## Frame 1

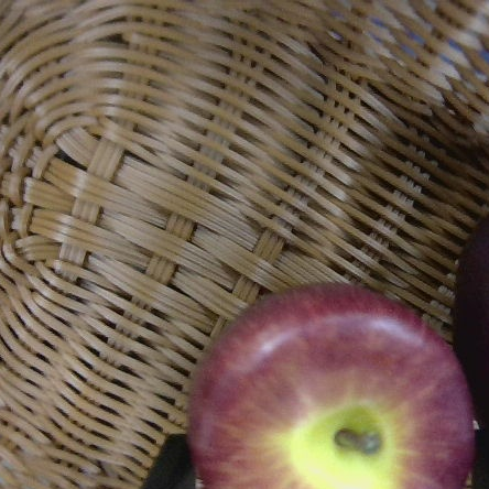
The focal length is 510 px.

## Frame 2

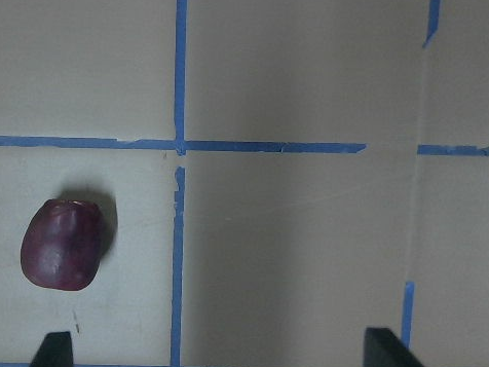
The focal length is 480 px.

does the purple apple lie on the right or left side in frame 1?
right
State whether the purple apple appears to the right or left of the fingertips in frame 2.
left
